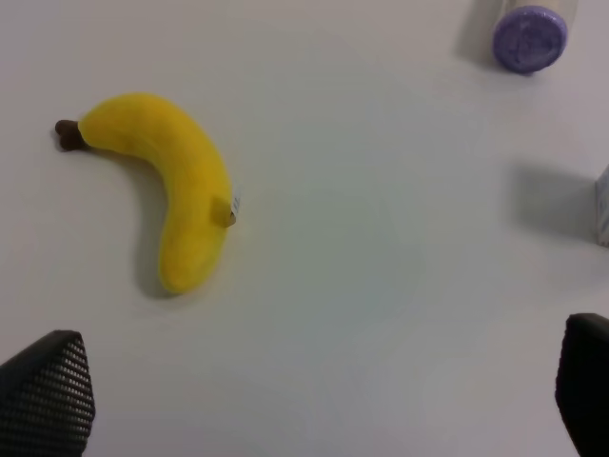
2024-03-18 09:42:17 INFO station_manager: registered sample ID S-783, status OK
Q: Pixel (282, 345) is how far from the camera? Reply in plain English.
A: That's 33.0 cm.
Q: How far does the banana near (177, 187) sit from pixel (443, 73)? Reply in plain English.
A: Roughly 23.5 cm in a straight line.
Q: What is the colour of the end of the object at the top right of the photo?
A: The end of that object is purple.
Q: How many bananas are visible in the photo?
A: There is one banana visible.
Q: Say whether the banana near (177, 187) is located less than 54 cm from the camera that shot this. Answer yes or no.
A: yes
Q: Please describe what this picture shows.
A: The picture shows a yellow toy-like banana lying on a pale, smooth surface, with a purple-ended object at the top right, part of a grey object at the right edge, and black gripper fingers in the lower corners.
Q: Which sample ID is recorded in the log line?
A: The recorded sample ID is S-783.
